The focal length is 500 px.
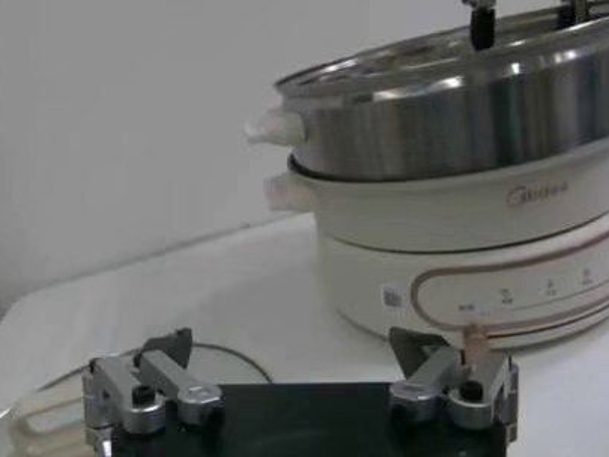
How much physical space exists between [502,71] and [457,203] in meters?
0.085

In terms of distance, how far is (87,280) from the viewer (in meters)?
0.689

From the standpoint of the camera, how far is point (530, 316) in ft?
1.170

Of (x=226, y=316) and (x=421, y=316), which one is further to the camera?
(x=226, y=316)

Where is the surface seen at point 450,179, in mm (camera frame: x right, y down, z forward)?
(92, -31, 323)

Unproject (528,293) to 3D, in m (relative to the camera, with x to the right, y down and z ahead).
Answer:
(0.151, 0.044, 0.351)

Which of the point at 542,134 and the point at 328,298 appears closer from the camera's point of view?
the point at 542,134

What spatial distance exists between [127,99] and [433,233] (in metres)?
0.498

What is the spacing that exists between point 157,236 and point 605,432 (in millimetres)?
600

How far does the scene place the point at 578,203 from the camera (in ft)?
1.111

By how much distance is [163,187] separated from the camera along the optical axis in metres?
0.719

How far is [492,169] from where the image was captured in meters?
0.318

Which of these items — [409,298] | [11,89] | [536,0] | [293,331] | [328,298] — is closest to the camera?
[409,298]

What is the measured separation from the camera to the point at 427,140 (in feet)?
1.056

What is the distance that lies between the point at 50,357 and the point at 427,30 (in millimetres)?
655

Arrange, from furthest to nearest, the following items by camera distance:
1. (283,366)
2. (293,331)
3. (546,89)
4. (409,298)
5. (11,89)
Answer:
(11,89), (293,331), (283,366), (409,298), (546,89)

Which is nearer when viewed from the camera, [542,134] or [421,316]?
[542,134]

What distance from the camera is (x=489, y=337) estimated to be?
364 millimetres

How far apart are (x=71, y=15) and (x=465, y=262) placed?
58.2cm

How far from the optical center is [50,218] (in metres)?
0.698

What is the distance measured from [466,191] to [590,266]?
0.105 metres

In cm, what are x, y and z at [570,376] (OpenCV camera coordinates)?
(17.8, 9.9, 34.8)

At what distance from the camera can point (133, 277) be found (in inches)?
26.28
